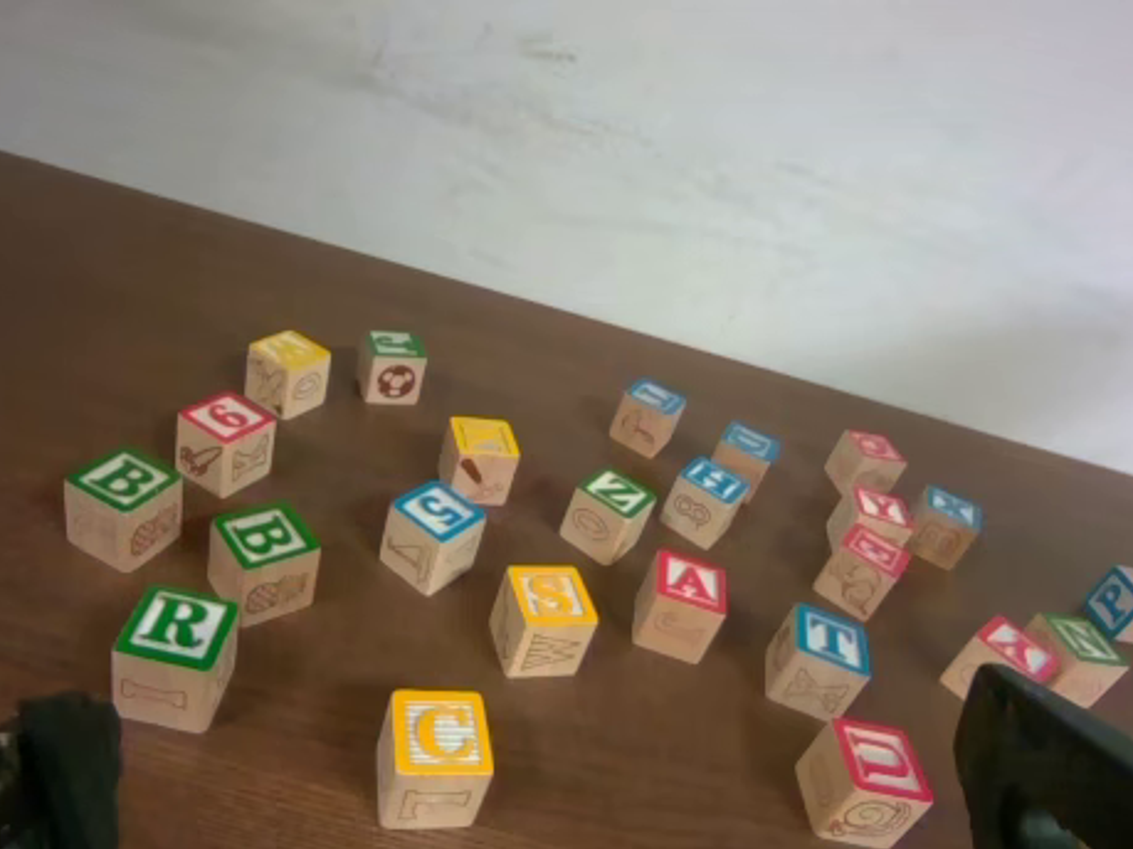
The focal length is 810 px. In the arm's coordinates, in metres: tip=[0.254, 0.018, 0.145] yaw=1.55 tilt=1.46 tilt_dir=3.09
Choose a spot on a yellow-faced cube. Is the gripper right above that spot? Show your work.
Yellow-faced cube: pixel (433, 749)
Going straight down, the gripper lands: below the image
Offset right in the image ≈ 0.009 m
Offset up in the image ≈ 0.089 m
Image right, in the arm's axes = (cos(yaw), sin(yaw)) = (cos(1.55), sin(1.55)) = (0.021, 1.000)
Image up, in the arm's axes = (-sin(yaw), cos(yaw)) = (-1.000, 0.021)
Move = offset right × image right + offset up × image up = 0.009 × (0.021, 1.000) + 0.089 × (-1.000, 0.021) = (-0.089, 0.011) m
New position = tip + move = (0.254, 0.018) + (-0.089, 0.011) = (0.165, 0.029) m
Distance to move = √((-0.089)² + 0.011²) = 0.090 m
Lined up (within 0.02 m)? 0.090 ≥ 0.02, so no
